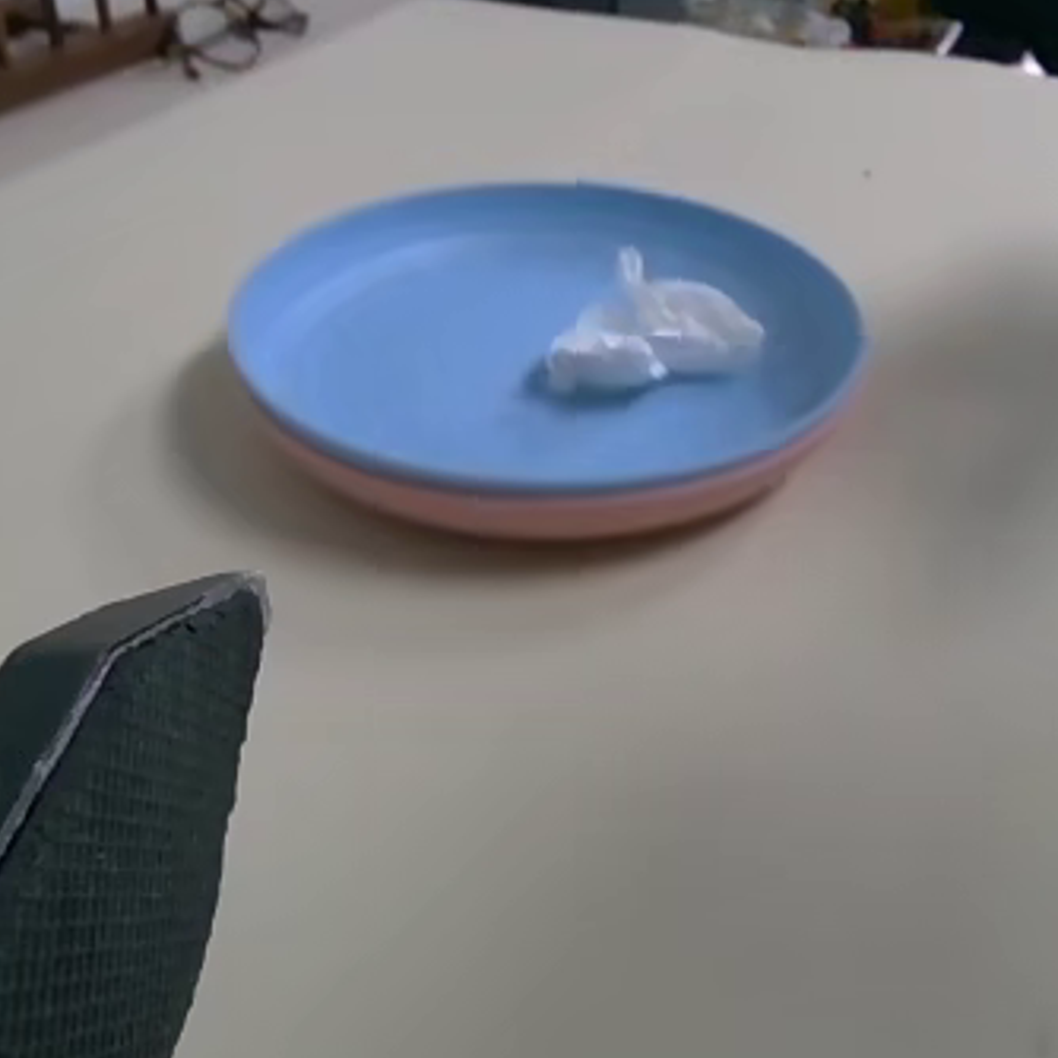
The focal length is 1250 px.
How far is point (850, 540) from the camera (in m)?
0.33
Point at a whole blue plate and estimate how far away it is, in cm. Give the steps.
Pixel: (397, 327)
Endpoints: (229, 338), (863, 338)
Size in pixels = 863 − 229 = 634 px
True size ≈ 18.7 cm
Distance from the camera = focal length × true size / size in pixels = 1250 × 18.7 / 634 = 36.9 cm
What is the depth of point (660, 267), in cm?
43.0
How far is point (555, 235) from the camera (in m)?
0.44
